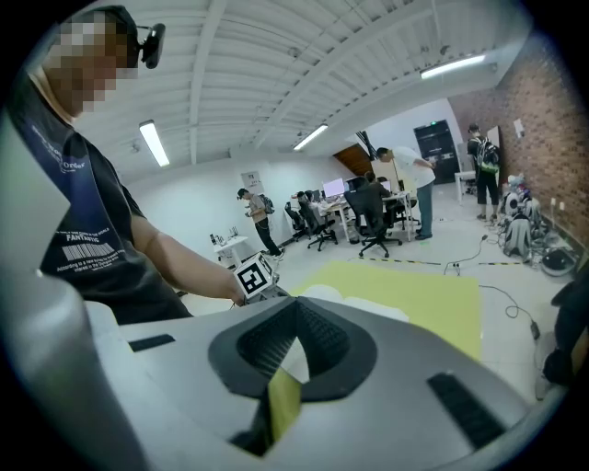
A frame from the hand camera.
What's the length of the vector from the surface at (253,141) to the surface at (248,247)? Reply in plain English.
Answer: The distance from the surface at (253,141) to the surface at (248,247) is 2811 mm.
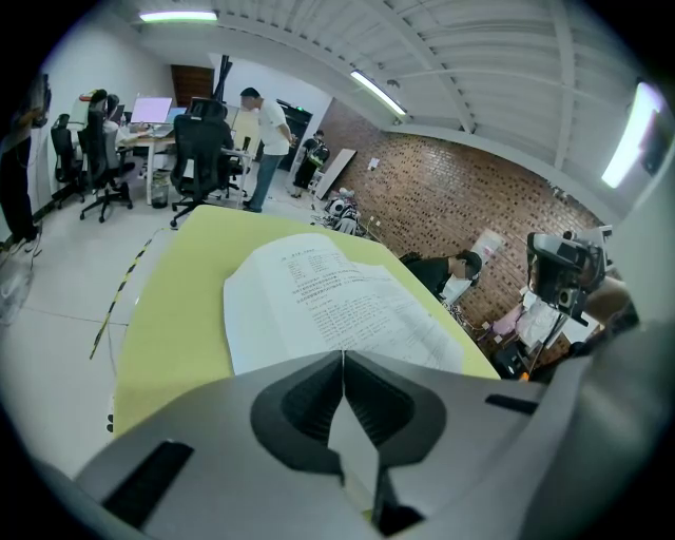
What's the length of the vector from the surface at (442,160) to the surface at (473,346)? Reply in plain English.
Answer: The distance from the surface at (442,160) to the surface at (473,346) is 3240 mm.
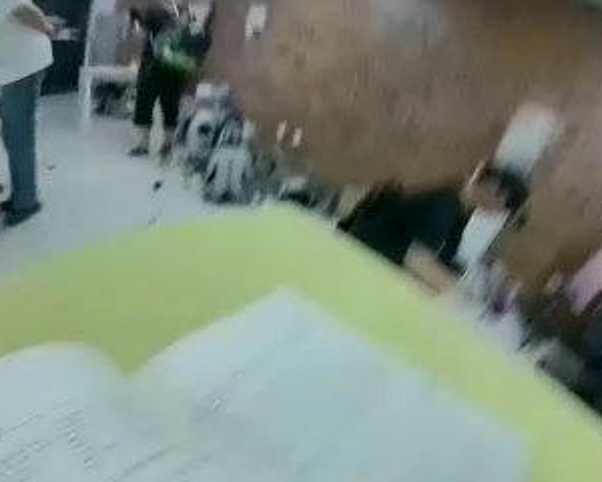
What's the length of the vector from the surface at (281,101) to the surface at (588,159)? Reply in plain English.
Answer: The distance from the surface at (281,101) to the surface at (588,159) is 2864 mm.
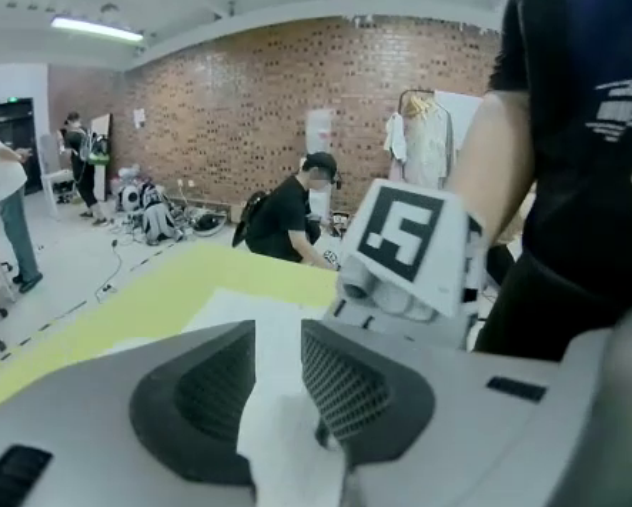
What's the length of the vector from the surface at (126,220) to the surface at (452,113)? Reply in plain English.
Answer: The distance from the surface at (126,220) to the surface at (452,113) is 4022 mm.
